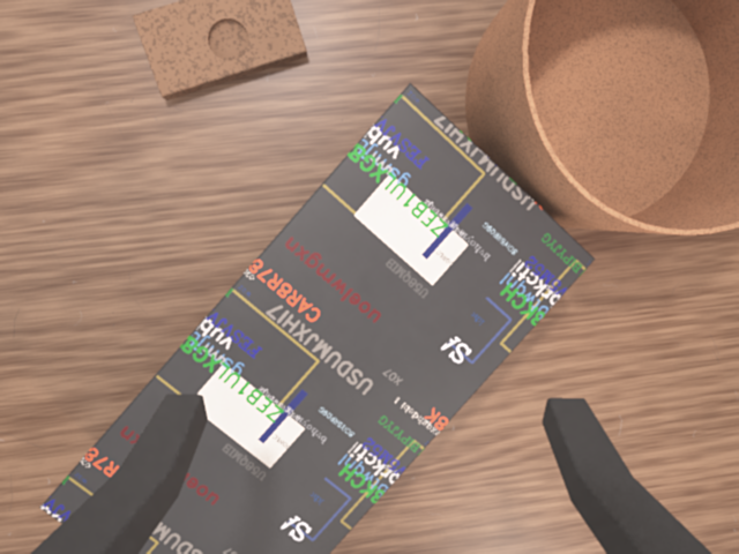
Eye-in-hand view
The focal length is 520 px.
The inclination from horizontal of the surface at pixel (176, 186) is 0°.
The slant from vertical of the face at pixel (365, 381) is 90°.
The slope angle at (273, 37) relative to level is 0°.
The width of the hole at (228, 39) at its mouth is 1.9 centimeters.
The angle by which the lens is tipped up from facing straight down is 8°.
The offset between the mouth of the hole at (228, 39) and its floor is 0.3 centimeters.
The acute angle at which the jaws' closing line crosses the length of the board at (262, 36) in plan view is 18°.
